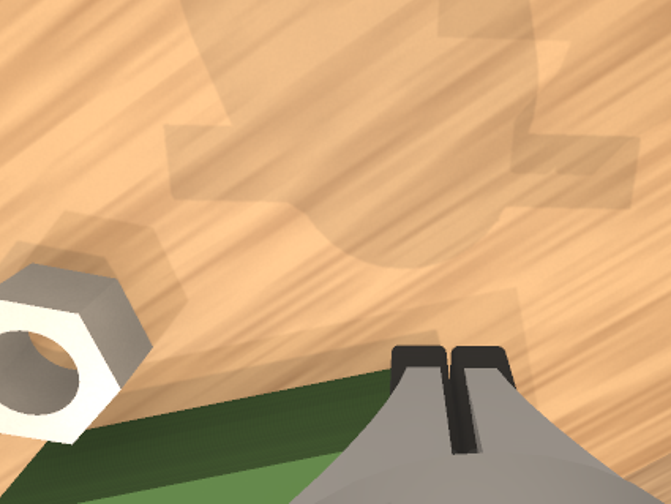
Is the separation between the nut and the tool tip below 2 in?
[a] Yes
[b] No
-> [b]
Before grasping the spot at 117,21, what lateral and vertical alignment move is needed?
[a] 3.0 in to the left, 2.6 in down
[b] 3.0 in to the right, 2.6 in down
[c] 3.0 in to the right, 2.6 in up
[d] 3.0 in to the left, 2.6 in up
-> [d]
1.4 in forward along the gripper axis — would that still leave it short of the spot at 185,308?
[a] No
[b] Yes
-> [b]
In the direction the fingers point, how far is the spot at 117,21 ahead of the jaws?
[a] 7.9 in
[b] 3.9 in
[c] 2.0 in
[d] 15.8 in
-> [c]
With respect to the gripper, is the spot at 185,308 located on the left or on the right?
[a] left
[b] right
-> [a]
